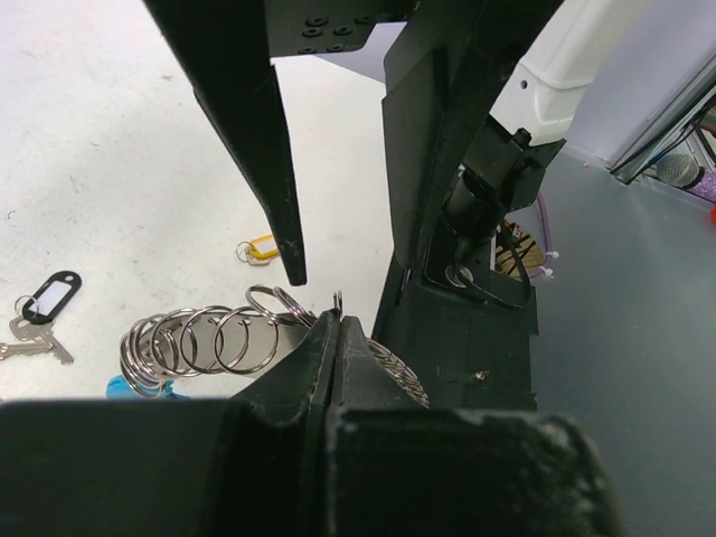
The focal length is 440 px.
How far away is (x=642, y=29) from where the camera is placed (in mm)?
554

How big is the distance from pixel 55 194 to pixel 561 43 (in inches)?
16.74

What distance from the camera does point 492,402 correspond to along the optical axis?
37.3 centimetres

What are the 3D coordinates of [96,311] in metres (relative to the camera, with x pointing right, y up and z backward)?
(-0.195, -0.029, -0.328)

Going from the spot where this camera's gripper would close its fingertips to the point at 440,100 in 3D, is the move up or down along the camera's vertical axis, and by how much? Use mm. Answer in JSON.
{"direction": "up", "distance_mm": 62}

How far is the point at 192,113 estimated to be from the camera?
19.41 inches

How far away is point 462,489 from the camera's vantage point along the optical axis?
30 mm

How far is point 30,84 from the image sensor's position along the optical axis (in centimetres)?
45.3

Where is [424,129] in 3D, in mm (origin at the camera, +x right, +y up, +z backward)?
(19, 41, -124)

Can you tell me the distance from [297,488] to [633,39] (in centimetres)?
71.1

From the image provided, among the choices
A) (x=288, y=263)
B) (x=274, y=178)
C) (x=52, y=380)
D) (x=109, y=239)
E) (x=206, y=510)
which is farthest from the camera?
(x=109, y=239)

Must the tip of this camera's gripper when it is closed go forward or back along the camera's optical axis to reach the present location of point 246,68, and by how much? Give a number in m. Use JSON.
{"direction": "back", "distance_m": 0.059}

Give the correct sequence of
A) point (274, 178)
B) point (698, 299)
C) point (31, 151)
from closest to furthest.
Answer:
1. point (274, 178)
2. point (31, 151)
3. point (698, 299)

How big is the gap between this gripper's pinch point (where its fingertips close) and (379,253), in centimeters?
29.9

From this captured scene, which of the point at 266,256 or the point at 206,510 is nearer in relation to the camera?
the point at 206,510

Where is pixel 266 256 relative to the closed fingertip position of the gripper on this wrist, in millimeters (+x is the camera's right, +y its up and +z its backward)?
(-75, 32, -248)

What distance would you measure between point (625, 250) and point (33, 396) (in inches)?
25.03

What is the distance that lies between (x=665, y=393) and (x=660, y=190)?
0.391m

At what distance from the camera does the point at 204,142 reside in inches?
18.53

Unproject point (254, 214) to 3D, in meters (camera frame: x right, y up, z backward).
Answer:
(-0.099, 0.058, -0.429)

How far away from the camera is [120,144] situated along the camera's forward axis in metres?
0.435

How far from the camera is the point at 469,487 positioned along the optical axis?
3.0 centimetres

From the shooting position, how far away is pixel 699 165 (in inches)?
26.40

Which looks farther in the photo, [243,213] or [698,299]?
[698,299]

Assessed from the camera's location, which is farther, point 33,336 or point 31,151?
point 31,151

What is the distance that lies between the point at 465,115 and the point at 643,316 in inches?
19.31

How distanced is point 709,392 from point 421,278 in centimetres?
32.4
